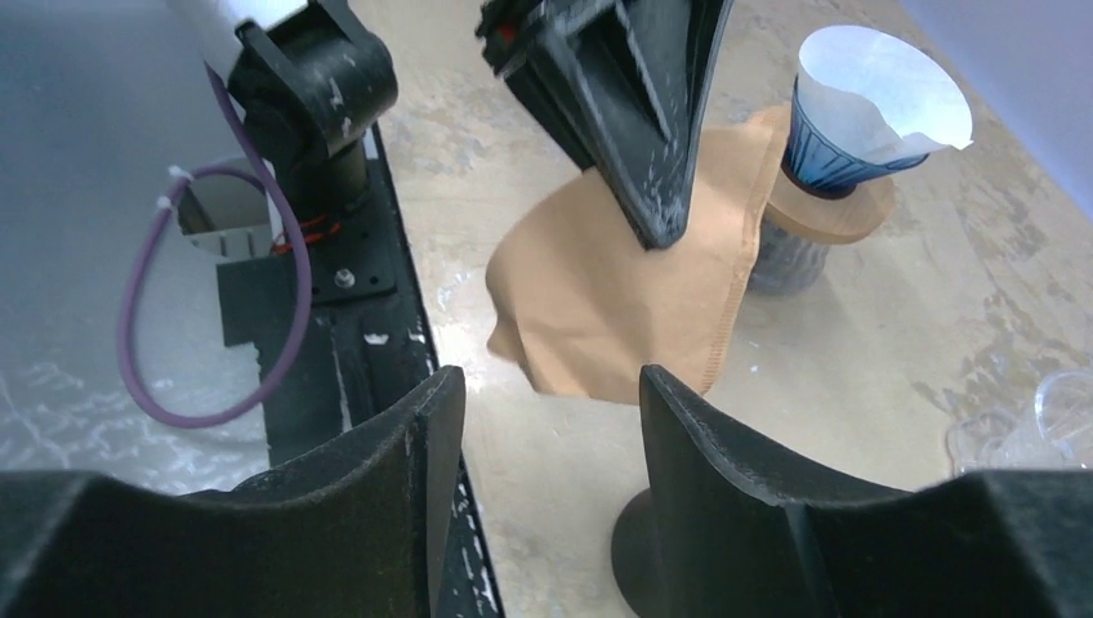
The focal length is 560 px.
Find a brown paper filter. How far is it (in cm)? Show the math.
Position in the image: (612, 308)
Edges: (519, 222), (745, 281)
Size in pixels = √((745 − 519)² + (281 − 222)²) = 234 px
Physical size ≈ 8.7 cm
Distance = focal length × physical size / size in pixels = 560 × 8.7 / 234 = 20.8 cm
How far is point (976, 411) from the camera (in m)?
0.453
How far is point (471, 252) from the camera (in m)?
0.439
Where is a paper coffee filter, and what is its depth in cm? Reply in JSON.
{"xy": [882, 99], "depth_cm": 32.1}
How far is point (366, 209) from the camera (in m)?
0.426
